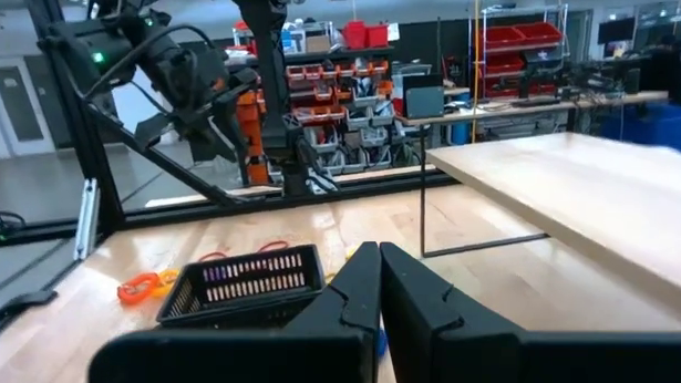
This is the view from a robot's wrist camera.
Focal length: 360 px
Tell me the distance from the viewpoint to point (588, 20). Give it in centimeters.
about 427.3 centimeters
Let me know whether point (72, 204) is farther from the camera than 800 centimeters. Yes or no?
no
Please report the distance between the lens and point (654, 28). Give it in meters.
about 4.100 meters
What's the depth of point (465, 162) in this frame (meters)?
about 0.372 meters
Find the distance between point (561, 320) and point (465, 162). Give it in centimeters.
about 18.0 centimeters
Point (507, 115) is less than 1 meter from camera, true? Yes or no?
no
